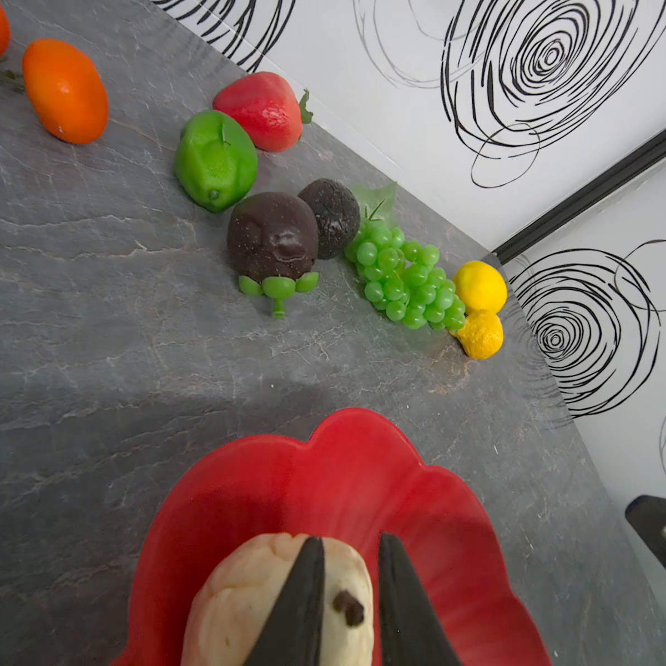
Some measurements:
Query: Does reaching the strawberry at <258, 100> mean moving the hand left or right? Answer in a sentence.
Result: Horizontally, the strawberry at <258, 100> is offset from the gripper to the left.
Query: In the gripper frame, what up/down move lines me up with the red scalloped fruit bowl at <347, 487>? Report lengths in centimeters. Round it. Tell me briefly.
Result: Shift 7 centimeters down.
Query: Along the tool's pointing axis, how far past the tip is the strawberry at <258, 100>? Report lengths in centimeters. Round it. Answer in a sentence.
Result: Looking down the gripper's axis, the fingertips are behind the strawberry at <258, 100> by 30 centimeters.
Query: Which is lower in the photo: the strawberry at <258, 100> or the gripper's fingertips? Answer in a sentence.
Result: The gripper's fingertips are lower in the photo.
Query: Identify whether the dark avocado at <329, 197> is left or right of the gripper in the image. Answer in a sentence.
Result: Relative to the gripper, the dark avocado at <329, 197> is on the left.
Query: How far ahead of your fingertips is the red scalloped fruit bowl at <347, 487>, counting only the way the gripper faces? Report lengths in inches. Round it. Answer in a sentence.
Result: The gripper's remaining advance to be level with the red scalloped fruit bowl at <347, 487> is 3 inches.
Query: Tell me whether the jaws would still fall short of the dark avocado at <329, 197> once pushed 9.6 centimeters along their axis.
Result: Yes
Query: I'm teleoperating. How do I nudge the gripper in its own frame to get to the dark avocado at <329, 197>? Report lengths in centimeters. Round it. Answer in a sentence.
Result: Move the gripper 2 centimeters left, 5 centimeters up and 24 centimeters forward.
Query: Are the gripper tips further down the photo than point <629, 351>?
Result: Yes.
